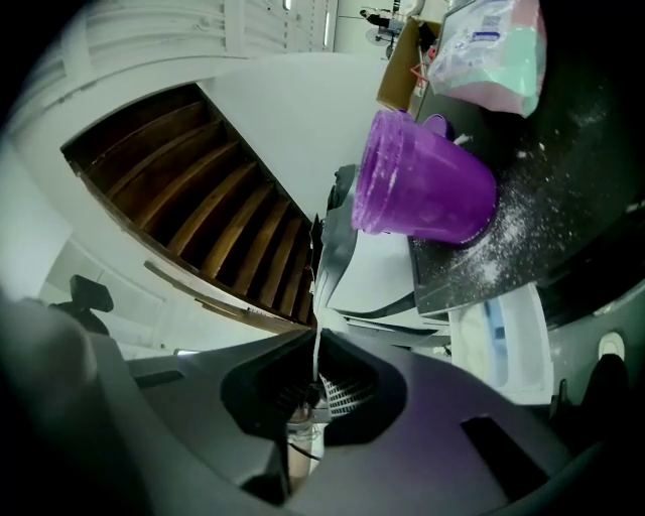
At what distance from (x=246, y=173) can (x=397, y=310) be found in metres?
1.55

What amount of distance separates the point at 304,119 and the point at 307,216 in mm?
1090

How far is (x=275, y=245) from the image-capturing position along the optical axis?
1596mm

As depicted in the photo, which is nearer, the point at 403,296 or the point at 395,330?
the point at 403,296

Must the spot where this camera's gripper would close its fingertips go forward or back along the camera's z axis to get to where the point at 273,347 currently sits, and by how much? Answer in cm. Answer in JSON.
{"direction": "back", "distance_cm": 3.4}

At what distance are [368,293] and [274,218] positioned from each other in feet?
4.38

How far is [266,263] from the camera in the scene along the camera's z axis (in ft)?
4.63

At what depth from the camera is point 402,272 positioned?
1.561 feet

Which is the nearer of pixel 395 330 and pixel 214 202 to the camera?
pixel 395 330

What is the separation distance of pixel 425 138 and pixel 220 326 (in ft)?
7.04

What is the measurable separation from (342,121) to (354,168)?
0.53m

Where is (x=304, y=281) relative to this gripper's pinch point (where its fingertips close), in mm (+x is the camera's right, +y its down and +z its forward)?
(-226, 276, 1771)

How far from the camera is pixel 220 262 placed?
0.98m

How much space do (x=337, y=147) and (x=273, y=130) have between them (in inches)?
24.71

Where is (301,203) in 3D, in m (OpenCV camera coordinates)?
(-0.260, -0.631, 1.764)

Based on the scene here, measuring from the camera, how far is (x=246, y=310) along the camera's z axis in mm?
1445

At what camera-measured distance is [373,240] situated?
0.52m

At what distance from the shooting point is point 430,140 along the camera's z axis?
0.353 feet

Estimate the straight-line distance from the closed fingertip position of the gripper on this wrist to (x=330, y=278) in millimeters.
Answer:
440

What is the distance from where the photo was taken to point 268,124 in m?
1.11

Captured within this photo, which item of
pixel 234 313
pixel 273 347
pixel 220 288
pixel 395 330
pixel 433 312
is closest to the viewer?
pixel 273 347

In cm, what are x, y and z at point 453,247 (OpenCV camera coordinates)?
(21.1, -1.3, 20.4)

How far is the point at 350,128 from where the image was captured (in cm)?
113.8

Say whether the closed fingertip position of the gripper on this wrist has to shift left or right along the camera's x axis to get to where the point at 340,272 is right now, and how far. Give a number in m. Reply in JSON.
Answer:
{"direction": "right", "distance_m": 0.064}

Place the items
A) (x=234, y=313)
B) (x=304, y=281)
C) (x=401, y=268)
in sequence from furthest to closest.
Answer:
(x=304, y=281)
(x=234, y=313)
(x=401, y=268)

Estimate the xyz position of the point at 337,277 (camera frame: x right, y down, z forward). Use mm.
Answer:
(47, 77, 519)

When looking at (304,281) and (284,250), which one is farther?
(304,281)
